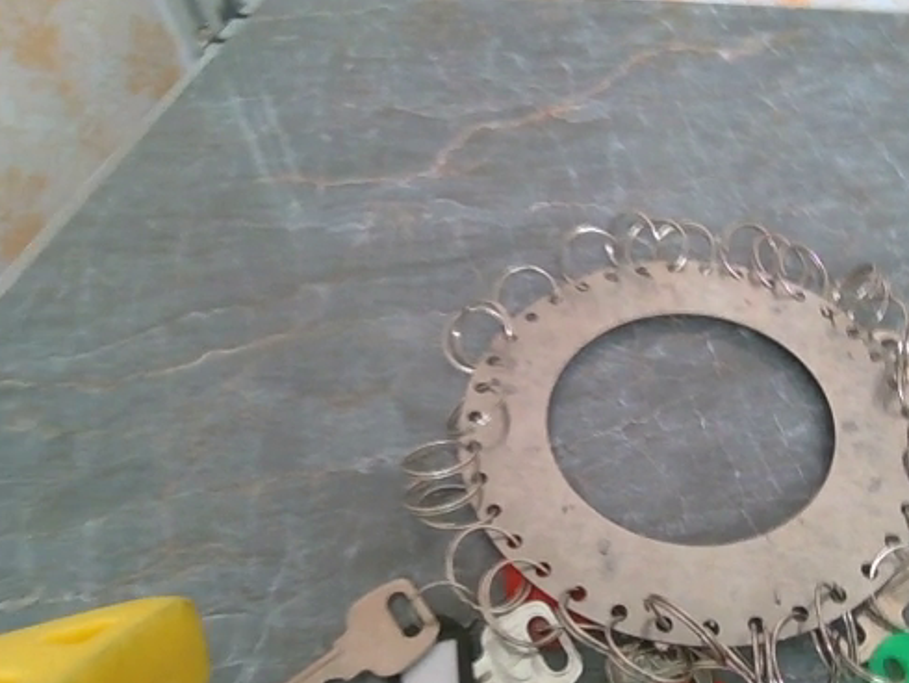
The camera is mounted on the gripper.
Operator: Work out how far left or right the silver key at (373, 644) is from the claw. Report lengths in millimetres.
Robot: Left by 50 millimetres
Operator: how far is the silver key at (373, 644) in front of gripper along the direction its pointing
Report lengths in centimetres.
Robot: 6.8 centimetres
